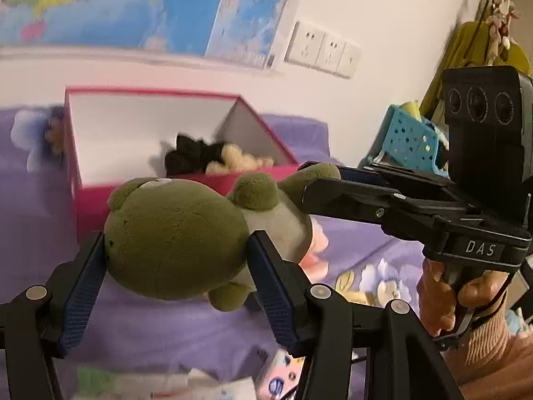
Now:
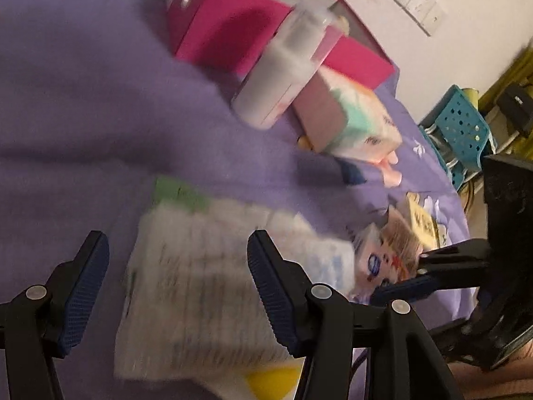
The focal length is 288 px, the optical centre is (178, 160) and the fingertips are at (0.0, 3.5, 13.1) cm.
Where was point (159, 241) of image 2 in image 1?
out of view
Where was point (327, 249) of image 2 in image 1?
[217, 394]
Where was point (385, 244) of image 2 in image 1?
[292, 362]
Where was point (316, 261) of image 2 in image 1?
out of view
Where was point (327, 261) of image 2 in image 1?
out of view
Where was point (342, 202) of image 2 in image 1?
[243, 339]
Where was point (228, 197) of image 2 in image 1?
[128, 371]
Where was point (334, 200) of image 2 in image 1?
[235, 340]
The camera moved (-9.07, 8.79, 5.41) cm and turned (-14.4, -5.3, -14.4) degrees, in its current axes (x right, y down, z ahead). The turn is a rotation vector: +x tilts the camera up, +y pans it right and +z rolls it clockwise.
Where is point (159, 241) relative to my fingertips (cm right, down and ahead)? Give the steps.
Match in image 1: out of view, so can't triangulate
Depth by eye ≈ 13.6 cm
Right of the camera = (x - centre x) * depth / focal length = (159 - 178) * 13.6 / 288 = -0.9 cm
Down from the camera = (y - centre y) * depth / focal length = (241 - 160) * 13.6 / 288 = 3.8 cm
Offset = (right, down, depth) - fingertips = (-0.9, 3.8, 13.6) - (0.0, 3.5, 13.1) = (-0.9, 0.3, 0.5) cm
Between the fingers? yes
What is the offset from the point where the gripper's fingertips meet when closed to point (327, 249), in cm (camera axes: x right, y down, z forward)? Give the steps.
Match in image 1: (217, 394)
Lens distortion: too large to triangulate
Depth by eye ≈ 14.9 cm
Right of the camera ≈ 8.9 cm
Down from the camera ≈ 5.3 cm
Offset = (right, down, depth) - fingertips = (8.9, 5.3, 14.9) - (0.0, 3.5, 13.1) = (8.9, 1.8, 1.8) cm
Between the fingers? no
